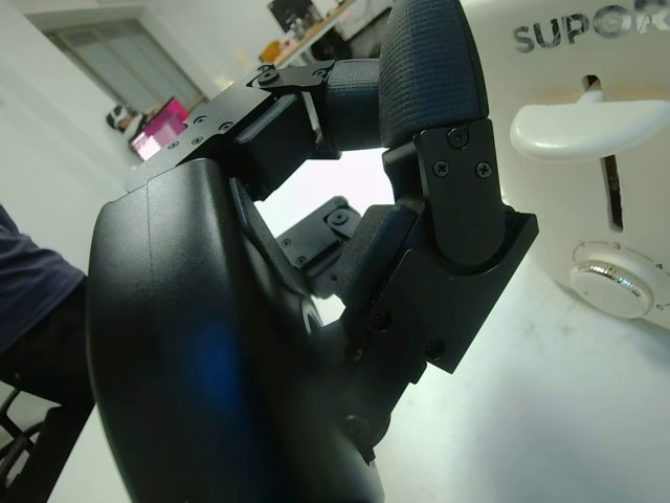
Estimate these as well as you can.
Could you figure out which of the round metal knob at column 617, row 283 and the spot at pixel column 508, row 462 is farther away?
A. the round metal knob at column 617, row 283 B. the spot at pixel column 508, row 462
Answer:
B. the spot at pixel column 508, row 462
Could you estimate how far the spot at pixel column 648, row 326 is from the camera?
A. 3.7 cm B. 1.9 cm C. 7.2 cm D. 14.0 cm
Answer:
D. 14.0 cm
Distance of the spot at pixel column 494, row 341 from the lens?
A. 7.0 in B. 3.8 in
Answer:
A. 7.0 in
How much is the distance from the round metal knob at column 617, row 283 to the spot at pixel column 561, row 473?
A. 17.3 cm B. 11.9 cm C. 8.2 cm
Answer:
C. 8.2 cm
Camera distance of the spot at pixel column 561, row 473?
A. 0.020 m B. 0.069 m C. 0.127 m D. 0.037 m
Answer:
C. 0.127 m
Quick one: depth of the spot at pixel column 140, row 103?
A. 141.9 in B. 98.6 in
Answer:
B. 98.6 in
